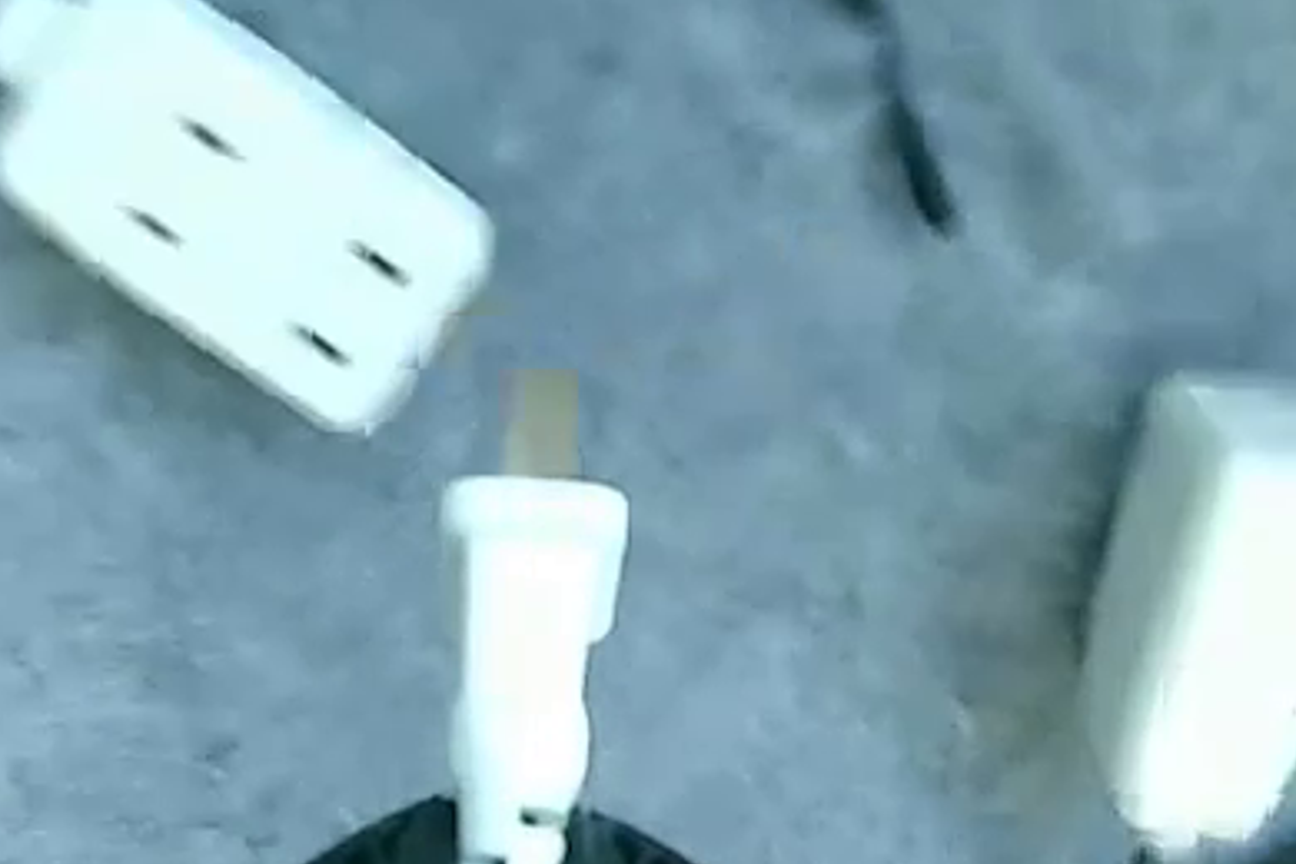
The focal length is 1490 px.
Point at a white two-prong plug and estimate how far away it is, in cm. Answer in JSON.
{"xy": [523, 636], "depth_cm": 13.0}
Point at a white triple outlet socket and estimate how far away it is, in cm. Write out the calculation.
Position in the image: (230, 240)
Opposite edges: (122, 293), (289, 61)
Size in the image = sqrt((289 - 122)^2 + (293 - 61)^2) = 286 px
Actual size: about 3.2 cm
Depth = focal length * actual size / size in the image = 1490 * 3.2 / 286 = 16.7 cm
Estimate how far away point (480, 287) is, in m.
0.186
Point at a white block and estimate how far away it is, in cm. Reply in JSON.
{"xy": [1224, 609], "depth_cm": 17.0}
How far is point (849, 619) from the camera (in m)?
0.202
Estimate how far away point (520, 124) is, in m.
0.178
